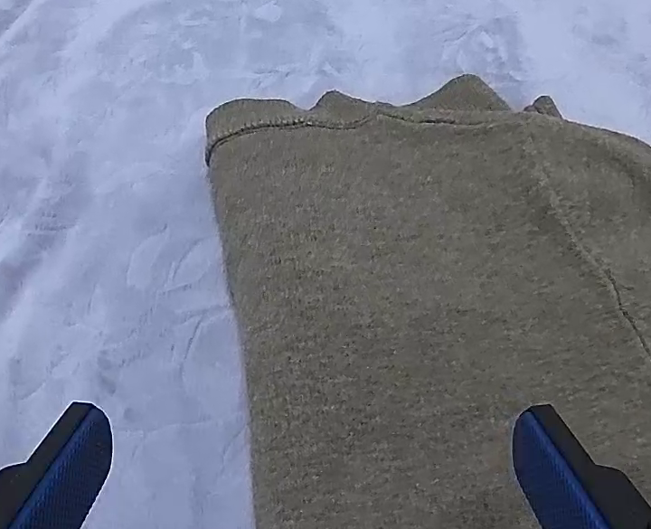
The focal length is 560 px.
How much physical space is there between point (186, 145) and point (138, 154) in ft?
0.093

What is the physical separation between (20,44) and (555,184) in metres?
0.375

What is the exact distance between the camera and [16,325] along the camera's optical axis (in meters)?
0.245

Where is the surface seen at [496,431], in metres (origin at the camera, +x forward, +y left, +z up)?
(0.180, -0.059, -0.057)

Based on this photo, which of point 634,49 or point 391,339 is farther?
point 634,49

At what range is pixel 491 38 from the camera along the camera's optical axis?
34.1 cm

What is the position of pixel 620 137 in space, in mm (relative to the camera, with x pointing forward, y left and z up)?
(253, -151, 64)

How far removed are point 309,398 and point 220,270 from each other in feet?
0.319

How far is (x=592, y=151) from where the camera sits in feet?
0.805

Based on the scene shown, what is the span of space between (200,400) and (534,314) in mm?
140

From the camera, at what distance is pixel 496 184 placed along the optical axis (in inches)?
9.40

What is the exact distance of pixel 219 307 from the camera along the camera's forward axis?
0.824 feet

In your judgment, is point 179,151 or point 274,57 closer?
point 179,151

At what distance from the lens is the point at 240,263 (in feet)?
0.756

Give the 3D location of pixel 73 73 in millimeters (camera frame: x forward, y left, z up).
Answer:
(335, 170, 129)

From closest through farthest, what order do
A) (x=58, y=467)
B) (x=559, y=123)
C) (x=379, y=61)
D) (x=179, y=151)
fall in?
(x=58, y=467) < (x=559, y=123) < (x=179, y=151) < (x=379, y=61)

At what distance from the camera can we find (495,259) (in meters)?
0.218

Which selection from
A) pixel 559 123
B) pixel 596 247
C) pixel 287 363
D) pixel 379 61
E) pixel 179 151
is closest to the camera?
pixel 287 363

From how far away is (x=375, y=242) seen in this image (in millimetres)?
224

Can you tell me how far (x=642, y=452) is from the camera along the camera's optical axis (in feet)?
0.560

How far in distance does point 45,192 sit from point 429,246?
213 mm

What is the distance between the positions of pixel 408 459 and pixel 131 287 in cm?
15.4

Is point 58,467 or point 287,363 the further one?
point 287,363
